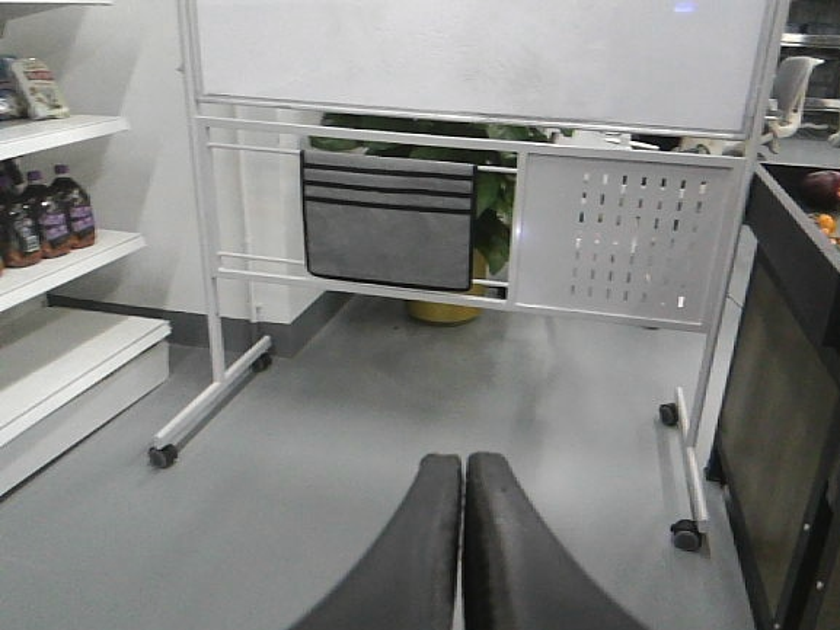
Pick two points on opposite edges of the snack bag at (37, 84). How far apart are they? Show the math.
Actual span ≈ 15.4 cm
Endpoints: (26, 58), (51, 117)
Span in the image = √((51 − 26)² + (117 − 58)²) = 64 px
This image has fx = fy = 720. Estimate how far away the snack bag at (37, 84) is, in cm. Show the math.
Depth = focal length × actual span / span in the image = 720 × 15.4 / 64 = 173.2 cm
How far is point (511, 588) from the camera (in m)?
0.077
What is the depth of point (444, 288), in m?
1.686
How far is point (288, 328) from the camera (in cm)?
222.4
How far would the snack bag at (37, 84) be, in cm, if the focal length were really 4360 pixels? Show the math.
Depth = focal length × actual span / span in the image = 4360 × 15.4 / 64 = 1049.1 cm
